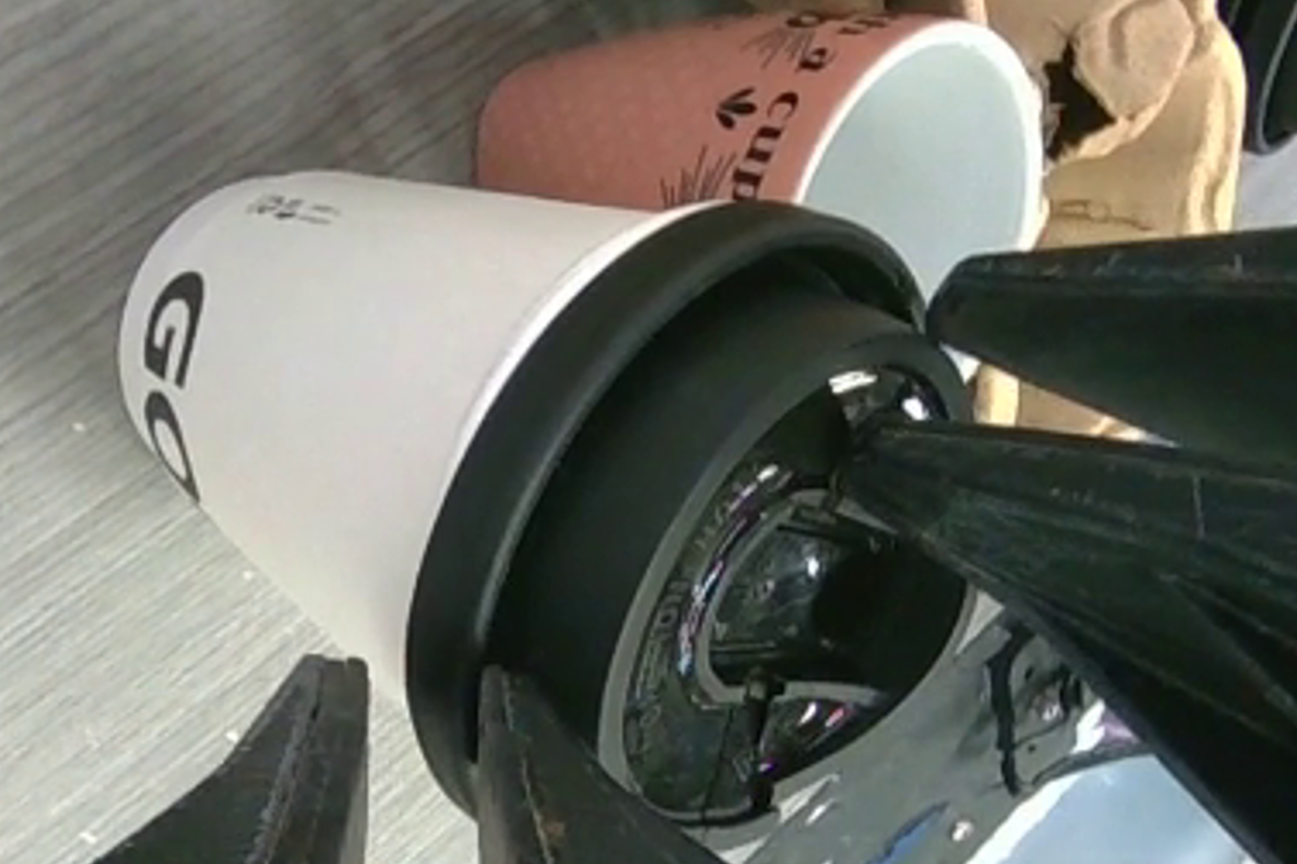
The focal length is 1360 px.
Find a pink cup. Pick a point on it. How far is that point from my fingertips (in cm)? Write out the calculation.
Where the fingertips would meet: pixel (416, 690), depth ≈ 14.9 cm
Pink cup: pixel (600, 139), depth ≈ 22.8 cm
Ahead = object depth − fingertip depth = 22.8 − 14.9 = 7.9 cm
Right of the fingertips ≈ 2.9 cm
Down from the fingertips ≈ -8.3 cm
Total distance = √(ahead² + right² + down²) = √(7.9² + 2.9² + (-8.3)²) = 11.8 cm
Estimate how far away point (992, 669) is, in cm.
47.9
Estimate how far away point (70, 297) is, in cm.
22.6
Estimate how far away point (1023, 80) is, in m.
0.214
